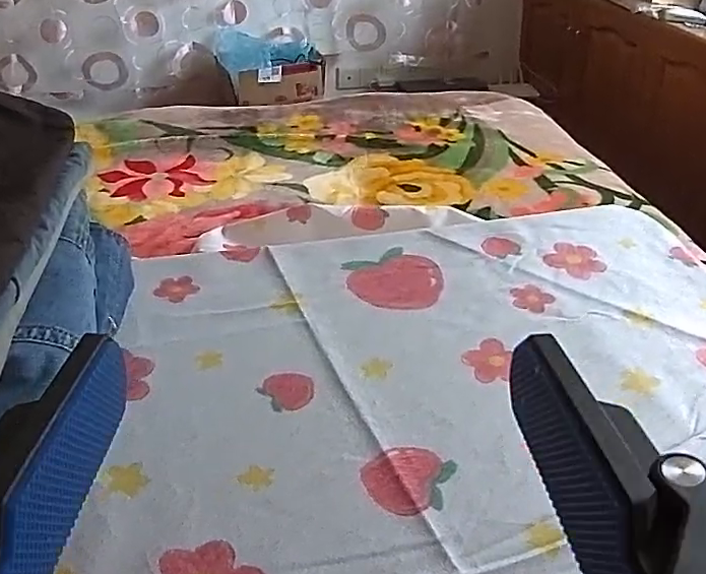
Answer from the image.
Question: Which of these two is further from the camera: the surface at x=594, y=288, the surface at x=452, y=146?
Answer: surface at x=452, y=146

Question: what depth is the surface at x=668, y=262 at
In mm, please. Just the number.
Answer: 503

Question: Between the surface at x=157, y=73 and the surface at x=603, y=495, which is at greater depth?
Answer: surface at x=157, y=73

